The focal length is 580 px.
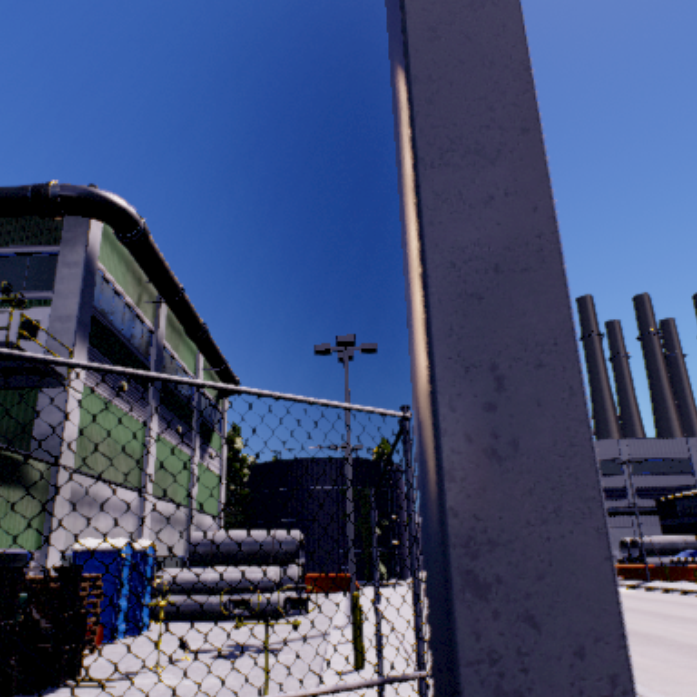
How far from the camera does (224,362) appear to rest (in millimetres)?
35231

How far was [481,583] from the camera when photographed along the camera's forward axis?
0.60 metres

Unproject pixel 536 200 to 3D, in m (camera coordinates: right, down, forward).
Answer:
(0.24, -0.19, 0.76)

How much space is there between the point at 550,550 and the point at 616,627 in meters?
0.09

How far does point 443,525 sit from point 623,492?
76025 mm

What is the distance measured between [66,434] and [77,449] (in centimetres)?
134

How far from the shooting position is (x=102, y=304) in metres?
21.7

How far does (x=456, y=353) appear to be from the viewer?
2.26 feet

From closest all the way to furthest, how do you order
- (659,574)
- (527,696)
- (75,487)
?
1. (527,696)
2. (75,487)
3. (659,574)

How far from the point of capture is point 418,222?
0.76 metres

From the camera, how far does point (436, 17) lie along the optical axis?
2.85 feet

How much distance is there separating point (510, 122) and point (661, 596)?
4034cm

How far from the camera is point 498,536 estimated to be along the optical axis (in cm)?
62

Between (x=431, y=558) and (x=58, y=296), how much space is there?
20994 millimetres

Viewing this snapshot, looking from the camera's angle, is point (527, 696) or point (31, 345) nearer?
point (527, 696)

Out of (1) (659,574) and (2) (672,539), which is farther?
(2) (672,539)

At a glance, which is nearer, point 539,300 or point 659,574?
point 539,300

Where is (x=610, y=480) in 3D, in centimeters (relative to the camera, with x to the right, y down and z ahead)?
(3032, 1537, 6832)

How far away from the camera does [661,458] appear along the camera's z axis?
227 feet

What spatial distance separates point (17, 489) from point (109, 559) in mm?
3704

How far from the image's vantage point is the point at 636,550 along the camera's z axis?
2193 inches

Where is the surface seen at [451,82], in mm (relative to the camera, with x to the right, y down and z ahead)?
(142, -370, 828)

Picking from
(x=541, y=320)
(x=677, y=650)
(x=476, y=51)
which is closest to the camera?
(x=541, y=320)
